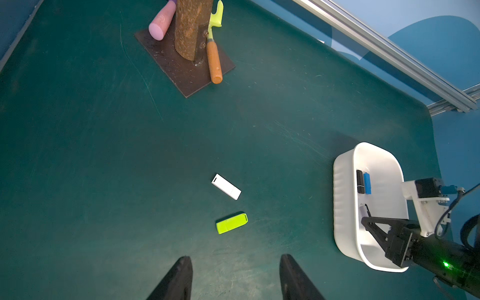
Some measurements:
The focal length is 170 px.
Q1. Nearest to the fingers out of the white drive at (226, 187) and the brown base plate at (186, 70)?
[A] the white drive [B] the brown base plate
A1. A

Q2. teleop check: sideways distance from claw to the pink cylinder?
[A] left: 13.3 cm [B] right: 13.3 cm
A2. A

Q3. Please find the distance between the white storage box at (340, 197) and the gripper's fingertips.
[A] 61.4 cm [B] 35.7 cm
A3. B

Q4. Could you work out the full three-part move from my fingertips to the toy rake?
[A] left: 4.4 cm, up: 9.6 cm, forward: 30.1 cm [B] right: 4.4 cm, up: 9.6 cm, forward: 30.1 cm [C] right: 4.4 cm, down: 9.6 cm, forward: 30.1 cm [D] left: 4.4 cm, down: 9.6 cm, forward: 30.1 cm
A4. A

Q5. Please report the distance between the fingertips and the green drive at (232, 223).
[A] 6.1 cm [B] 13.8 cm [C] 9.1 cm [D] 20.8 cm
A5. D

Q6. How far does the hand have to reach forward to get level with the pink cylinder?
[A] 29.3 cm [B] 60.9 cm
A6. A

